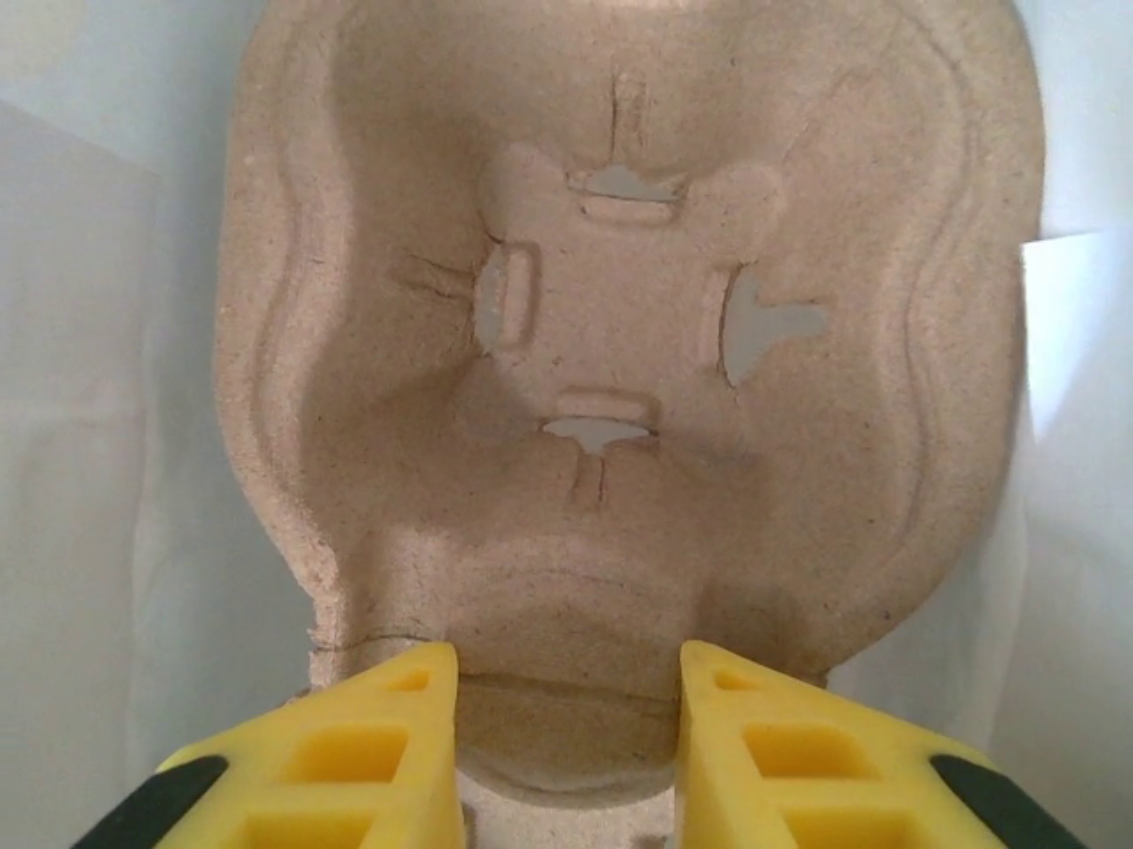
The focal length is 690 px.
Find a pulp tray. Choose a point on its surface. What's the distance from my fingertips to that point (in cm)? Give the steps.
Where the fingertips would meet: at (576, 678), depth ≈ 9.3 cm
Pulp tray: at (620, 354), depth ≈ 12.6 cm
Forward = object depth − fingertip depth = 12.6 − 9.3 = 3.3 cm
Right of the fingertips ≈ 0.8 cm
Down from the fingertips ≈ -4.7 cm
Total distance = √(forward² + right² + down²) = √(3.3² + 0.8² + (-4.7)²) = 5.8 cm
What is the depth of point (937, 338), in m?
0.09
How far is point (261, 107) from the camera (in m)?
0.09
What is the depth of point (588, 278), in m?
0.12
